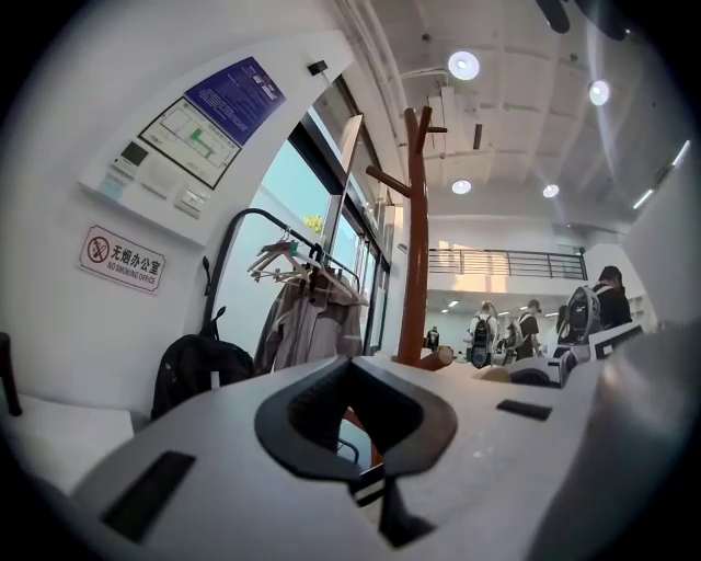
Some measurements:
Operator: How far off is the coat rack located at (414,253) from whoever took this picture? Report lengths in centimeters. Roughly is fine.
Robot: 23 cm
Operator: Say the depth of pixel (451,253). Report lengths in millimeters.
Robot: 4512 mm
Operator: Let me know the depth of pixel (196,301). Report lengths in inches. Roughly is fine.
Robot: 16 in
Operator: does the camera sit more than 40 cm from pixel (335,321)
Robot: Yep
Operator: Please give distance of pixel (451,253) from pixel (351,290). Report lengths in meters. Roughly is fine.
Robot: 4.80 m
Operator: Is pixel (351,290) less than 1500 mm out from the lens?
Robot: Yep
